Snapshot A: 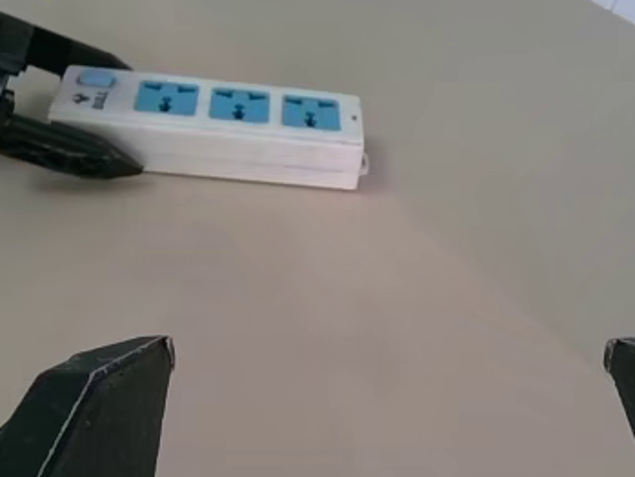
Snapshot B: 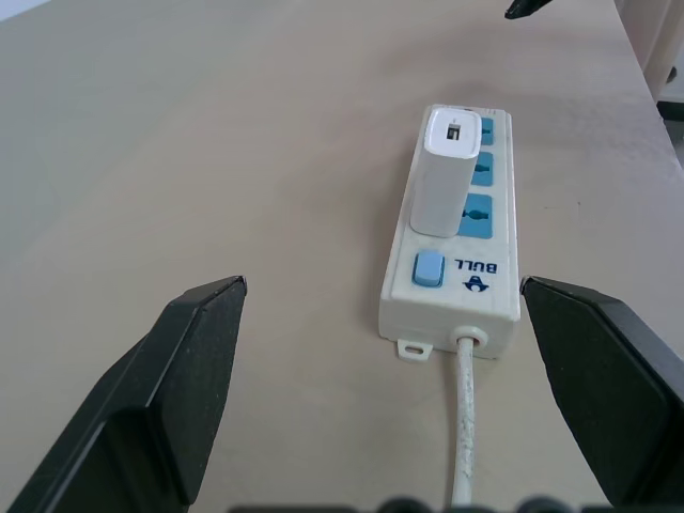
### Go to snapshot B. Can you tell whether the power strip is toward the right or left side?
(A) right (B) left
(A)

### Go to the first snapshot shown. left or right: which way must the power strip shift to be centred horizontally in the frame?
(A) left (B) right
(B)

